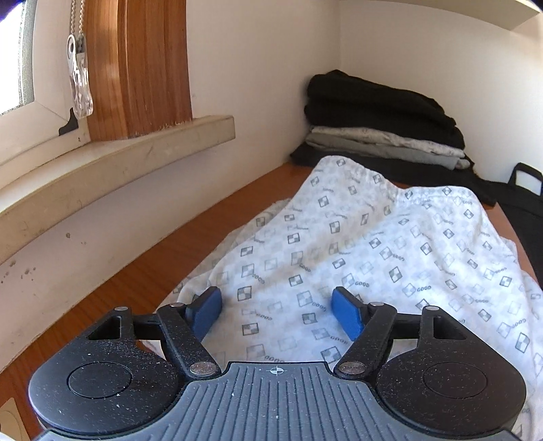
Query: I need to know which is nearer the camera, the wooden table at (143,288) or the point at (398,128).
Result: The wooden table at (143,288)
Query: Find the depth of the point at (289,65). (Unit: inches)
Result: 15.4 inches
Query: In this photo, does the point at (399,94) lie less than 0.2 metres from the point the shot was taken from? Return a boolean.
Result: False
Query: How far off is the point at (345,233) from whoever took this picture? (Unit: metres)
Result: 0.187 metres
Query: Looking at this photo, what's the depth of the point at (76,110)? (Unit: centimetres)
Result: 16.5 centimetres
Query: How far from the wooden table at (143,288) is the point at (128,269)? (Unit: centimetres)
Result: 3.7 centimetres
